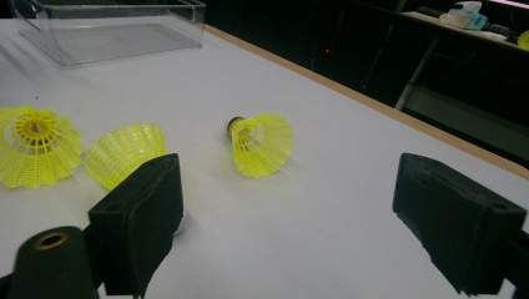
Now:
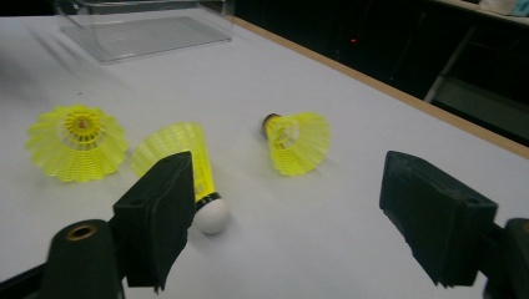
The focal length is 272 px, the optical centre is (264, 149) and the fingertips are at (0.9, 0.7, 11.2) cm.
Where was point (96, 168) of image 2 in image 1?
[49, 173]
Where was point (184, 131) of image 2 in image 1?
[140, 132]
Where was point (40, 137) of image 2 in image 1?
out of view
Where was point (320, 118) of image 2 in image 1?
[282, 120]
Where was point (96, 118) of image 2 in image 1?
[51, 122]
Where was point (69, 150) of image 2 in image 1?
[19, 154]
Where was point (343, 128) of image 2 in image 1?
[310, 132]
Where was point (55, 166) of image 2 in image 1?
[1, 171]
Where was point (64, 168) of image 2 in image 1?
[12, 173]
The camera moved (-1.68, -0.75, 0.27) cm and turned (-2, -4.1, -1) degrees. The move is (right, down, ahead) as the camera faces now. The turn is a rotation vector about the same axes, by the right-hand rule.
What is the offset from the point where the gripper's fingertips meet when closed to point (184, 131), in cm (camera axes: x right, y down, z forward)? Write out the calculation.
Match in image 1: (140, 132)
Lens distortion: small
Corrected for the turn = (140, 132) rotated by (2, 4.1, 1) degrees = (163, 121)
Parallax in x = 163 - 184 = -21 px
Pixels from centre = 163 - 264 = -101 px
Depth = (focal length × move right - pixels from centre × move ahead) / parallax = (272 × (-1.68) - (-101) × 0.27) / (-21) = (-456.96 - (-27.27)) / (-21) = -429.69 / (-21) = 20.5 cm
Right of the camera = (x - centre x) × depth / focal length = (184 - 264) × 20.5 / 272 = -6.0 cm
Down from the camera = (y - centre y) × depth / focal length = (131 - 149) × 20.5 / 272 = -1.4 cm
From the fingertips = (right, down, depth) - fingertips = (-6.0, -1.4, 20.5) - (0.9, 0.7, 11.2) = (-6.9, -2.1, 9.3) cm
Between the fingers? no
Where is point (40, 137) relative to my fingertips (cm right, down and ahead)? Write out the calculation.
Match in image 1: out of view, so can't triangulate
Depth ≈ 19.9 cm
Right of the camera = (x - centre x) × depth / focal length = (40 - 264) × 19.9 / 272 = -16.4 cm
Down from the camera = (y - centre y) × depth / focal length = (137 - 149) × 19.9 / 272 = -0.9 cm
From the fingertips = (right, down, depth) - fingertips = (-16.4, -0.9, 19.9) - (0.9, 0.7, 11.2) = (-17.3, -1.6, 8.7) cm
Between the fingers? no
